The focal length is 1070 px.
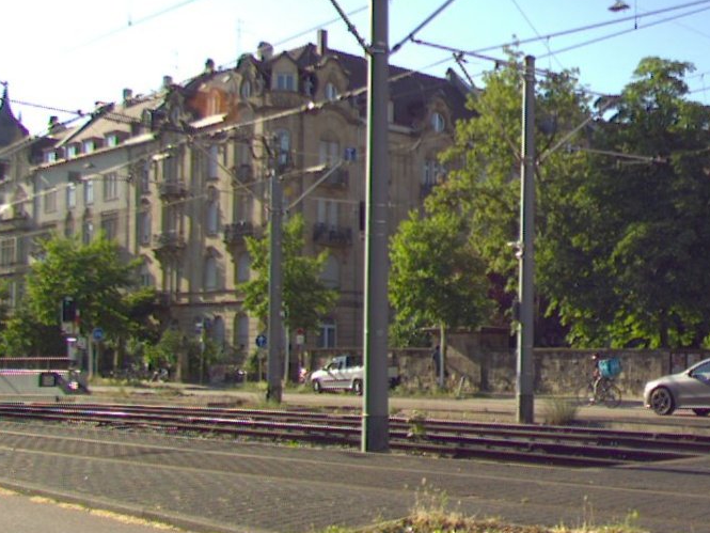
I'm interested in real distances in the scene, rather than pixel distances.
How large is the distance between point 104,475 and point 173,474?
730 millimetres

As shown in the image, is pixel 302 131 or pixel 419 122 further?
pixel 419 122

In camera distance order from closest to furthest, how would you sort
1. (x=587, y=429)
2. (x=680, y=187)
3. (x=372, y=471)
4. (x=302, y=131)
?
(x=372, y=471)
(x=587, y=429)
(x=680, y=187)
(x=302, y=131)

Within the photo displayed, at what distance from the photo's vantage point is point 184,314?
74.3 metres

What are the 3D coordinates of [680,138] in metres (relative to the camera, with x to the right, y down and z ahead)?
(11.51, -4.50, 36.67)

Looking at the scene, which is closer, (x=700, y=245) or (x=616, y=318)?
(x=700, y=245)

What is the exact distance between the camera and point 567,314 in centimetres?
3761

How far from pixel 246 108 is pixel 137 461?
56.6m

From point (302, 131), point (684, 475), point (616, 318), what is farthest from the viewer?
point (302, 131)

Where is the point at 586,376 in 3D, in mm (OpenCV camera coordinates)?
(8483, 3906, 38261)

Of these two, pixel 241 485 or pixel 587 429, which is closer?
pixel 241 485

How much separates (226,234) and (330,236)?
6390 mm

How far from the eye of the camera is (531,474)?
11.4 m

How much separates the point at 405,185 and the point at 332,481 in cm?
6198

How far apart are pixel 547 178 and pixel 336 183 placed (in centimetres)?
2529

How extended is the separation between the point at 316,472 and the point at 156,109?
7432 cm

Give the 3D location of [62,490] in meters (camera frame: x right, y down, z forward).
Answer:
(-2.68, 2.09, 10.87)

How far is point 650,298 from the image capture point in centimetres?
3740

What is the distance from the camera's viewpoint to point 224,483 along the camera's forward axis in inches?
438

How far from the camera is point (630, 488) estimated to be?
32.7ft

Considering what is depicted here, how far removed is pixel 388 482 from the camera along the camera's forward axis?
35.5 ft

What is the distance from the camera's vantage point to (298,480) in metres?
11.5

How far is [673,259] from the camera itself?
34842 mm
